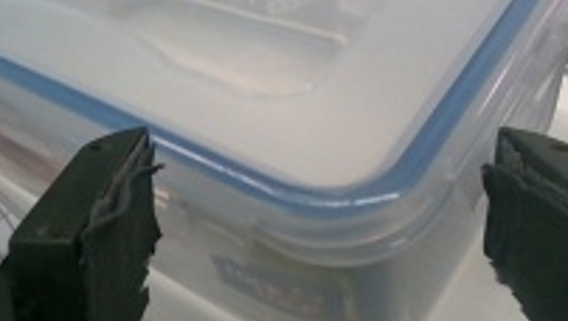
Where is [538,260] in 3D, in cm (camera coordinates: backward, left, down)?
(-8.4, -3.5, 1.4)

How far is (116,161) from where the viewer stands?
0.088 m

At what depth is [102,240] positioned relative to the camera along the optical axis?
74 mm

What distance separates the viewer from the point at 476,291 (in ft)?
1.175

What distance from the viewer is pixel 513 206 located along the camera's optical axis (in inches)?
3.58

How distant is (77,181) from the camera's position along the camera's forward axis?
0.082 m

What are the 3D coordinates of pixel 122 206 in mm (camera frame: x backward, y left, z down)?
(-82, 22, 6)

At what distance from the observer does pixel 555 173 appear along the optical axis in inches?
3.34

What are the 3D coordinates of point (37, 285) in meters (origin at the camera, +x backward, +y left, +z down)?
(-0.068, 0.027, 0.014)

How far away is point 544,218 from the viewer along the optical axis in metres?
0.083

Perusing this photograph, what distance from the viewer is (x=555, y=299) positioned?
8.1 centimetres

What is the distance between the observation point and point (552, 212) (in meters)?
0.081
